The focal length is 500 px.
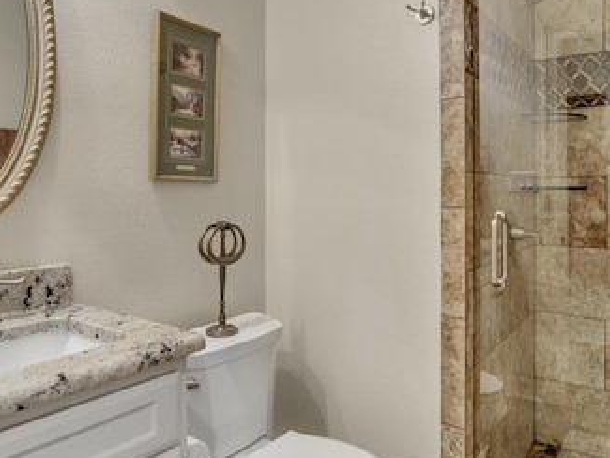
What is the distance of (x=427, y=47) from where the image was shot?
159 centimetres

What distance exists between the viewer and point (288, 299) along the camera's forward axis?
2046 mm

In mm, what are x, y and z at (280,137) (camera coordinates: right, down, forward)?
(-90, -373, 2024)

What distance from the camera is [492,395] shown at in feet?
5.75

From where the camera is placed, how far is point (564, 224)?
2019 millimetres

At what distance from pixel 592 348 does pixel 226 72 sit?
6.01ft

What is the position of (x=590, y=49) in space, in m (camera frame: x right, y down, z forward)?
(1.14, -0.72, 1.88)

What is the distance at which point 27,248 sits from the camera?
1.40 m

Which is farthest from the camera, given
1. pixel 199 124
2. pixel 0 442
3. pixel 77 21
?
pixel 199 124

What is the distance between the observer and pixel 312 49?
74.6 inches

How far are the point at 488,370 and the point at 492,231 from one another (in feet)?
1.56

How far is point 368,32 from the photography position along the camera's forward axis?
1730 millimetres

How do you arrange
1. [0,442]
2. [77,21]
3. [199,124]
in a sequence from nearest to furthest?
[0,442] < [77,21] < [199,124]

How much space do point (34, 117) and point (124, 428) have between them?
85 cm

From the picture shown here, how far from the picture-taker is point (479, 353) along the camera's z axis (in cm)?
165

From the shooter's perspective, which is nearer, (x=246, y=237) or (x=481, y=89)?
(x=481, y=89)

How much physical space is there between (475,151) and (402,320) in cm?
62

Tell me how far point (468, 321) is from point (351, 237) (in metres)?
0.50

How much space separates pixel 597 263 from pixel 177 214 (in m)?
1.66

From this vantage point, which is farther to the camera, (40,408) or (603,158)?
(603,158)

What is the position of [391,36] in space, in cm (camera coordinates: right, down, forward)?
(30, -67, 167)

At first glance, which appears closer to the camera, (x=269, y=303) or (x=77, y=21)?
(x=77, y=21)

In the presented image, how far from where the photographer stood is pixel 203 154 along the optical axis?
1819mm
